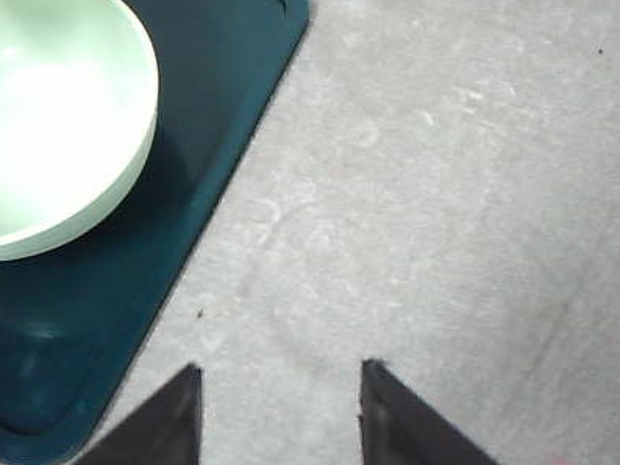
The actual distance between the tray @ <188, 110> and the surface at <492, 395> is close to 191 millimetres.
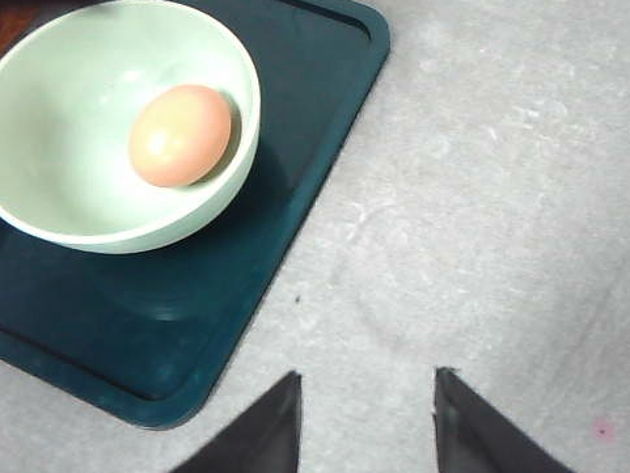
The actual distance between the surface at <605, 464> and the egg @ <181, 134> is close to 256 millimetres.
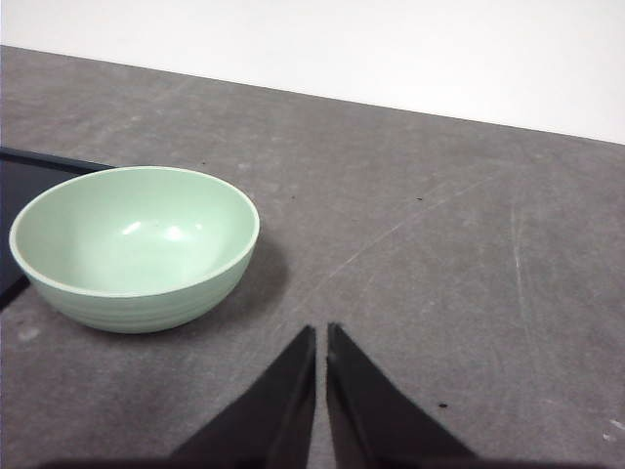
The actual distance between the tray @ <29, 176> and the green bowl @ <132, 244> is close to 142 millimetres.
